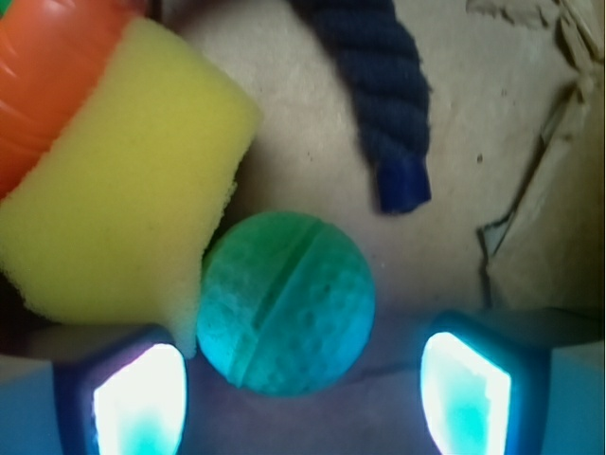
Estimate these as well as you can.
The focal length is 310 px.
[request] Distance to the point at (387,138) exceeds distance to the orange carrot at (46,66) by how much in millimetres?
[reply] 22
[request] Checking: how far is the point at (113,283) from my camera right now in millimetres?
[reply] 66
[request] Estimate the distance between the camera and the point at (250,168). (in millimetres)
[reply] 81
